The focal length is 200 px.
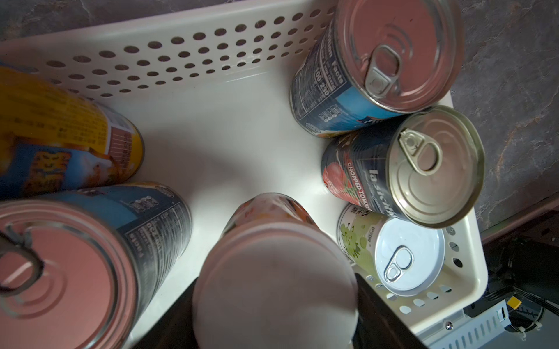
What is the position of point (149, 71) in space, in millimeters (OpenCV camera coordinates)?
(-101, -75, 154)

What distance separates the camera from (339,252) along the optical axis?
0.075 metres

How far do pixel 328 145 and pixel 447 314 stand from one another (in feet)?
0.576

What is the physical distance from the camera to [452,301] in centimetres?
16.5

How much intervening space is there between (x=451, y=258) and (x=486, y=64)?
0.859ft

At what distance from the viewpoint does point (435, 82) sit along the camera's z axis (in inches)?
4.84

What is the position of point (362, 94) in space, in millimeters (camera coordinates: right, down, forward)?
(50, -43, 114)

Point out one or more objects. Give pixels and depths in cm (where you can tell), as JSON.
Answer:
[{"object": "basket", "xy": [212, 39], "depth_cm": 14.2}, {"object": "blue can", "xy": [145, 217], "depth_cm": 12.3}, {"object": "white-lidded can", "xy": [272, 265]}]

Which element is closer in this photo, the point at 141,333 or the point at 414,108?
the point at 414,108

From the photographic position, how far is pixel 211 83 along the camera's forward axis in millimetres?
198

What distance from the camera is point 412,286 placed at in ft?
0.587

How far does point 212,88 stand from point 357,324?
0.686 feet

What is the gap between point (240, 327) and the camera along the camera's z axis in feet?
0.229

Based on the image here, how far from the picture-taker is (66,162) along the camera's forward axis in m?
0.114

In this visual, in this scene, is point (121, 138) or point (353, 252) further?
point (353, 252)

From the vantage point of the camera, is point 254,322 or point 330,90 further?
point 330,90

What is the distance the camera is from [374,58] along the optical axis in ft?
0.380

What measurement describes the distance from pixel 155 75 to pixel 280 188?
0.149 metres
